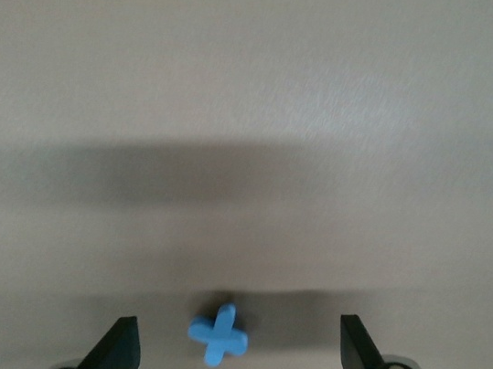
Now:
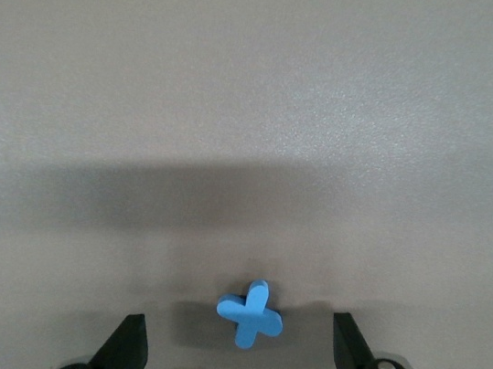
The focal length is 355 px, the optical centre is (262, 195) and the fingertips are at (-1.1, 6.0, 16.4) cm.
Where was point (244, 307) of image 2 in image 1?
[212, 330]
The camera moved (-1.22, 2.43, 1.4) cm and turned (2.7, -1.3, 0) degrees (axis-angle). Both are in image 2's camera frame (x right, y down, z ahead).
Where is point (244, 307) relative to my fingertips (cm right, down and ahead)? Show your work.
Match in image 1: (212, 330)
Lens distortion: small
With the camera's turn undone = (212, 330) rotated by (-2.7, 1.3, 0) degrees = (219, 349)
Parallax in y = 349 - 307 = 42 px
Pixels from centre = 349 - 195 = 154 px
Depth = (focal length · move down - pixels from centre · move ahead) / parallax = (355 · 2.43 - 154 · 1.4) / 42 = (862.65 - 215.6) / 42 = 647.05 / 42 = 15.4 cm
Right of the camera = (x - centre x) · depth / focal length = (244 - 262) · 15.4 / 355 = -0.8 cm
Down from the camera = (y - centre y) · depth / focal length = (307 - 195) · 15.4 / 355 = 4.9 cm
Offset = (right, down, depth) - fingertips = (-0.8, 4.9, 15.4) - (-1.1, 6.0, 16.4) = (0.3, -1.1, -1.0) cm
Between the fingers? maybe
